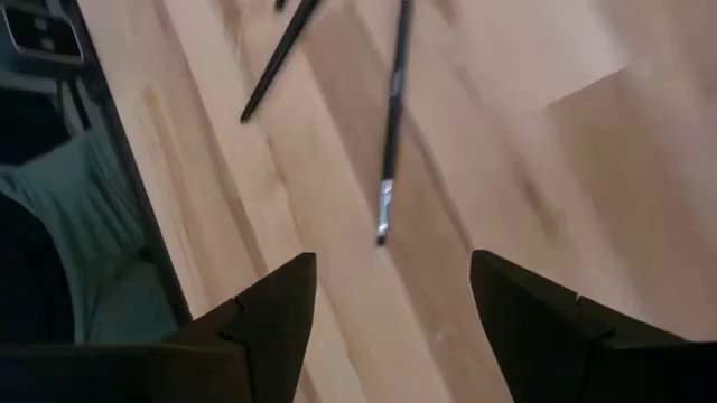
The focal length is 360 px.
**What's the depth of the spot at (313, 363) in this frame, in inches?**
9.7 in

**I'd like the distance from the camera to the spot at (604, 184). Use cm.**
15.7 cm

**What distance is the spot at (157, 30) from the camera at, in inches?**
11.0 in

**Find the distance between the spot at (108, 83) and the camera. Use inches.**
12.4 in

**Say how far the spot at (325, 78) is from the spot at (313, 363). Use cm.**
18.6 cm

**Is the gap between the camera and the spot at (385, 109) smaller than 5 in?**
nope

